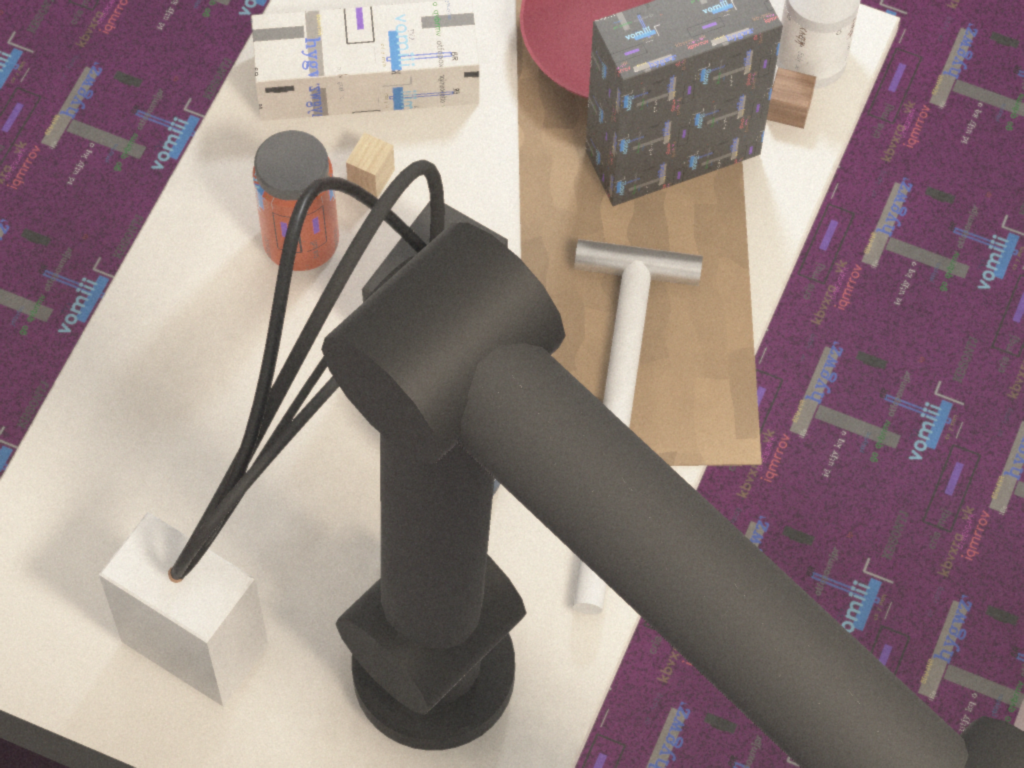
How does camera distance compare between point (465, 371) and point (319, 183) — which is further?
point (319, 183)

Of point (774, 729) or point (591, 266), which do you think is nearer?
point (774, 729)

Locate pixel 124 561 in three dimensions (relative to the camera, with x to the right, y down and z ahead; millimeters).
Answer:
(-301, 138, 2107)

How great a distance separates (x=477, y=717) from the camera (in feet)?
7.132

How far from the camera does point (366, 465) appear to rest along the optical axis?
2.310 m

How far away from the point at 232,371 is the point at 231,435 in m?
0.061

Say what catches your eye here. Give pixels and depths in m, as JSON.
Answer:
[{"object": "block", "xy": [371, 164], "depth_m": 2.392}]

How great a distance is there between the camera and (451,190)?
243.0cm

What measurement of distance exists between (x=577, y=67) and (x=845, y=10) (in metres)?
0.255

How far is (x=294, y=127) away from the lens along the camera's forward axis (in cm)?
245.8

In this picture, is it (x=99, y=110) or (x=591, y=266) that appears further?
(x=99, y=110)

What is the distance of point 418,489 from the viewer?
1.776 metres

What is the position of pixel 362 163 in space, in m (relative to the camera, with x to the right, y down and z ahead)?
(-0.132, -0.194, 2.392)

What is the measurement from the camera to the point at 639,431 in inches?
91.45

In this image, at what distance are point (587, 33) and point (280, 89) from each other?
293mm

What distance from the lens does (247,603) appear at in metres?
2.121

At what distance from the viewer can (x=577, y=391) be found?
5.320 feet

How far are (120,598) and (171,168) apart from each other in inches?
51.64
